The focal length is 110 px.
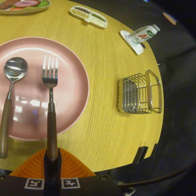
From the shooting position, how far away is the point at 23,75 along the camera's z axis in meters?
0.155

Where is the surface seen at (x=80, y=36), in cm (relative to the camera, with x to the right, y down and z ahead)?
(-3.1, -20.9, 27.9)

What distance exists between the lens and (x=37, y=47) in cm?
18.0

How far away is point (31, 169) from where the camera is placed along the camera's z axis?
6.8cm

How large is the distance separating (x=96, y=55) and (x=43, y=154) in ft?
0.959

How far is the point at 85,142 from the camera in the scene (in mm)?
222

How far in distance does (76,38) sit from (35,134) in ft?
0.960

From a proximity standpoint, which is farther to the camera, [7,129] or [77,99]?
[77,99]

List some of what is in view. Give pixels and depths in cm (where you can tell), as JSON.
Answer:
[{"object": "spoon", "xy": [8, 95], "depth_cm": 12.7}, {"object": "wire cutlery holder", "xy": [139, 94]}, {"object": "fork", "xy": [51, 92]}, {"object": "pink plate", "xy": [68, 68], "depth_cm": 21.5}, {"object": "bottle", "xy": [143, 34]}, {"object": "small divided tray", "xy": [88, 16]}]

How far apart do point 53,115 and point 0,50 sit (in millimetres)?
172

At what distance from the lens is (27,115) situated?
0.156m

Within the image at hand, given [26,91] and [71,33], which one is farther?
[71,33]

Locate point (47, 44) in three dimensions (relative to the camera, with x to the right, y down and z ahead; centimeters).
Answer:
(-9.0, -13.0, 18.7)

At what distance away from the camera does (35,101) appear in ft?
0.558

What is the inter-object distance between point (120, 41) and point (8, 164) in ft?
1.870

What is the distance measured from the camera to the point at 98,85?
10.68 inches

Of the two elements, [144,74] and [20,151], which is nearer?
[20,151]

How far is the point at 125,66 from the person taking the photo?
36.8 centimetres
